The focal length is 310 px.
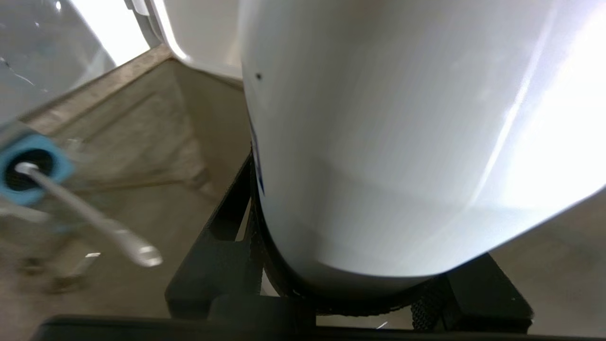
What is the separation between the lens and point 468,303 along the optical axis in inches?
2.71
